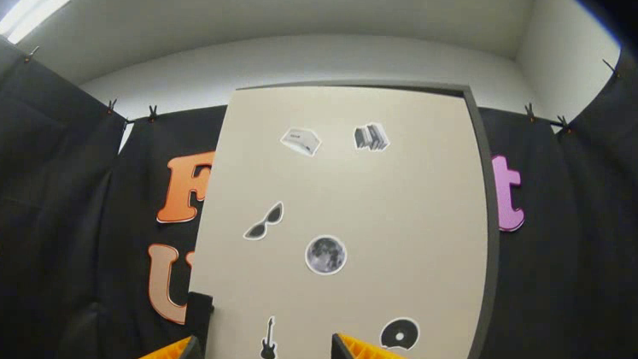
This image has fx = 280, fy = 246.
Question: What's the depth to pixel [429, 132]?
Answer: It's roughly 15.7 in from the lens.

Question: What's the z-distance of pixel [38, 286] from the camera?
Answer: Roughly 18.3 in.

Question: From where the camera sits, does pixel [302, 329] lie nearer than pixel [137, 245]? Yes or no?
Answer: Yes.

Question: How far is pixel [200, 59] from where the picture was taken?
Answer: The depth is 75.2 in.

